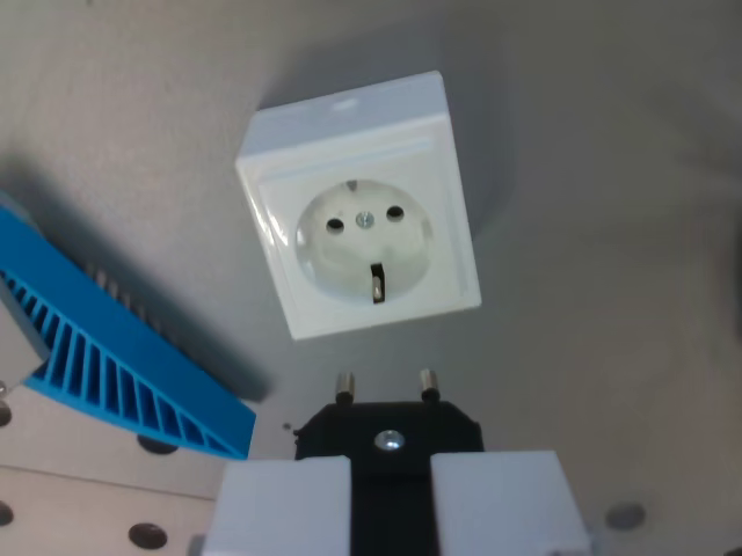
1. Looking at the white socket, how wide is it in inches? Format: JSON
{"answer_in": 2.3}
2. Distance between the blue ribbed wedge at (111, 370) and the white socket at (349, 174) please
Answer in inches. Format: JSON
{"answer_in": 4.8}
3. The blue ribbed wedge and the white socket: which of them is farther from the lens? Format: JSON
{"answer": "blue ribbed wedge"}
